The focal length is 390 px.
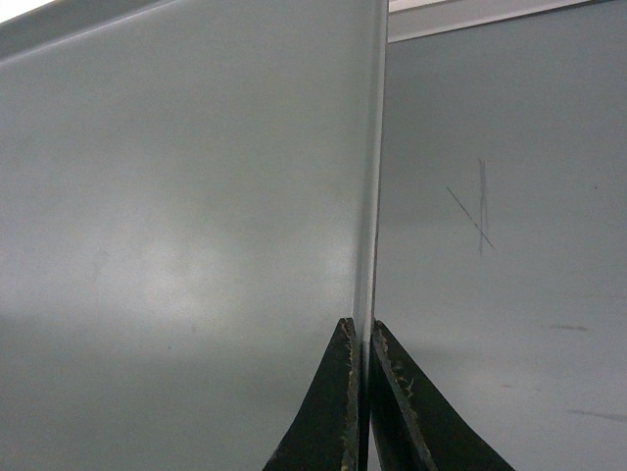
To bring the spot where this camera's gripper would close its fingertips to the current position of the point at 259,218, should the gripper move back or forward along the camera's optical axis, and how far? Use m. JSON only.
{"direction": "forward", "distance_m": 0.028}

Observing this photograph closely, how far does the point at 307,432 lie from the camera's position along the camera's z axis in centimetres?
6.3

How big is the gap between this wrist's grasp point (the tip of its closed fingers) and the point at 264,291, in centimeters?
3.3

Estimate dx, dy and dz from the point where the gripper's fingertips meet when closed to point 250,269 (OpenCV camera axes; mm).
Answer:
(-32, -14, 23)

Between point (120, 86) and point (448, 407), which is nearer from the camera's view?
point (448, 407)

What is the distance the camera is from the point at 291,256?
0.120m

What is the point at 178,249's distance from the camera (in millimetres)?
138

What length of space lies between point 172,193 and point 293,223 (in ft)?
0.177

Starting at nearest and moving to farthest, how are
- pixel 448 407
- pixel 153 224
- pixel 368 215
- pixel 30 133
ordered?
1. pixel 448 407
2. pixel 368 215
3. pixel 153 224
4. pixel 30 133

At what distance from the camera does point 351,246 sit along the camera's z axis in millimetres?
114

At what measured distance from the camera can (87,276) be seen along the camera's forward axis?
15.0 cm

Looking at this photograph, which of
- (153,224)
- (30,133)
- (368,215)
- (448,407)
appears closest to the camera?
(448,407)

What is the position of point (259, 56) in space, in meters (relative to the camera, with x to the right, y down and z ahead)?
(-0.025, -0.073, 0.155)

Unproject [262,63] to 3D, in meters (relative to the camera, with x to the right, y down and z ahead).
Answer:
(-0.024, -0.069, 0.153)

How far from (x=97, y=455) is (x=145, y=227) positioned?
7.8 centimetres

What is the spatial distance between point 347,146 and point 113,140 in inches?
4.32

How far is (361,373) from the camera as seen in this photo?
0.292 feet

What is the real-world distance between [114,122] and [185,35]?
0.165 ft

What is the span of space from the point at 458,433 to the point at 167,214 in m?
0.121

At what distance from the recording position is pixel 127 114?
0.172 m

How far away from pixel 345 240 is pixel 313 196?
0.76 inches

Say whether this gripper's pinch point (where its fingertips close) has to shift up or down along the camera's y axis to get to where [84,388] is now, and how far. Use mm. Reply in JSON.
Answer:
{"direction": "down", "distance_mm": 28}

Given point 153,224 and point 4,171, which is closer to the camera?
point 153,224

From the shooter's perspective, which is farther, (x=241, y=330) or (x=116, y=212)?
(x=116, y=212)

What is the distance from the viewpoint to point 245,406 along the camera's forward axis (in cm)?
11.1

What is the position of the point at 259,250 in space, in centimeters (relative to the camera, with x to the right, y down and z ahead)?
(-2.0, 0.3, 12.5)

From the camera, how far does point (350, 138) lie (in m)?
0.127
